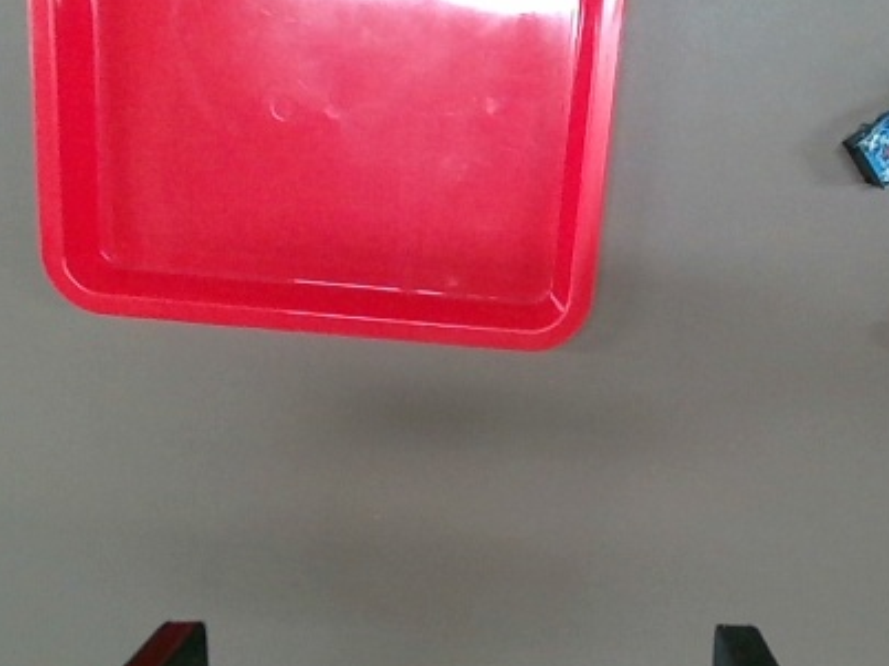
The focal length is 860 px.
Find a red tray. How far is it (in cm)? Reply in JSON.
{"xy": [326, 82], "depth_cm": 51.4}
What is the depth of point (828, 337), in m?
0.56
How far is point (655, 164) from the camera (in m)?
0.53
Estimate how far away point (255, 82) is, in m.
0.51
